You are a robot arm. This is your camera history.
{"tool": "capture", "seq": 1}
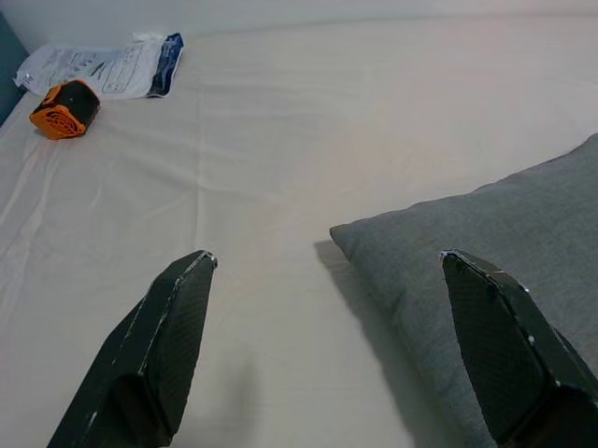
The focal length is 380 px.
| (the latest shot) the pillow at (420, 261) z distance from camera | 31 centimetres. |
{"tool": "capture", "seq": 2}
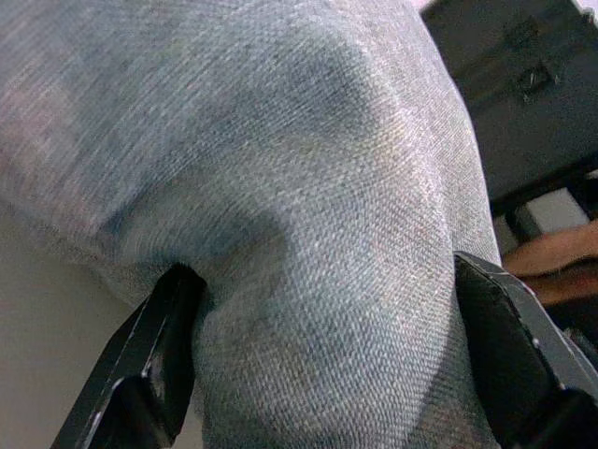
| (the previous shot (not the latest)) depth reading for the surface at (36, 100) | 70 centimetres. |
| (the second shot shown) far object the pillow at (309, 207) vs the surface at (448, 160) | The surface at (448, 160). |
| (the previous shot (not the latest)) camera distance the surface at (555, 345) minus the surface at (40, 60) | -68 centimetres. |
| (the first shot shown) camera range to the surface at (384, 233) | 34 centimetres. |
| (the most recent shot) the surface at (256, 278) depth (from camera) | 7 centimetres. |
